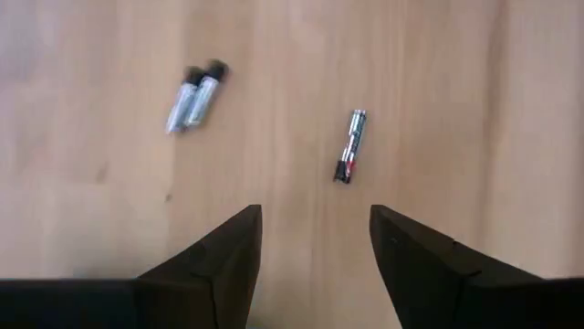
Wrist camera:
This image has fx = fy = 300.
The gap from the gripper tips to the thin dark battery is around 2.9 inches.
